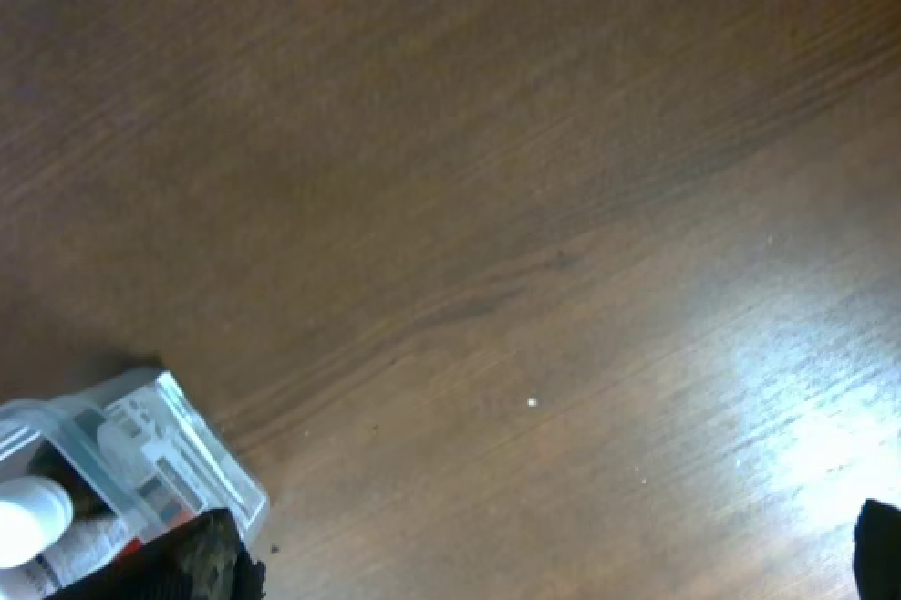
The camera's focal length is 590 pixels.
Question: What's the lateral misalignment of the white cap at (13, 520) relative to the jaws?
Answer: 19.6 centimeters left

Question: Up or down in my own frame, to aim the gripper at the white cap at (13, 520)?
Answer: Down

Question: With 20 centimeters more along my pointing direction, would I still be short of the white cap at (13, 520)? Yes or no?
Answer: No

